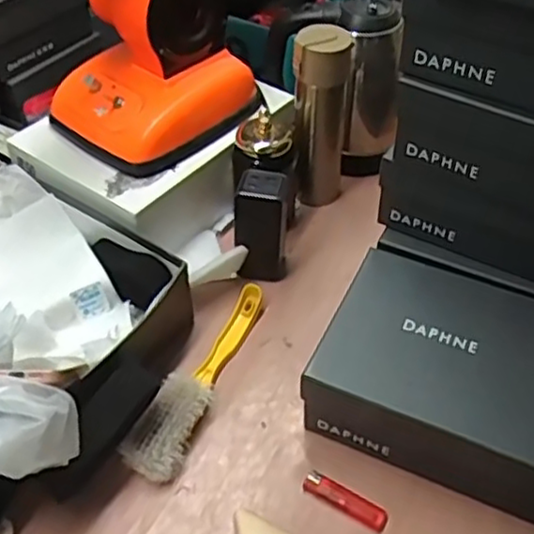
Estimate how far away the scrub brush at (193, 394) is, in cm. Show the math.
Edge pixels: (261, 290), (139, 475)
Real size across the line of sight ≈ 22.8 cm
Apparent size = √((261 - 139)² + (475 - 290)²) = 222 px
Focal length ≈ 690 px
Depth = focal length · real size / apparent size = 690 · 22.8 / 222 = 70.9 cm
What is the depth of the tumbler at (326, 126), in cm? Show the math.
Edge pixels: (323, 23), (323, 206)
Real size across the line of sight ≈ 22.8 cm
Apparent size = 206 - 23 = 183 px
Depth = focal length · real size / apparent size = 690 · 22.8 / 183 = 86.0 cm
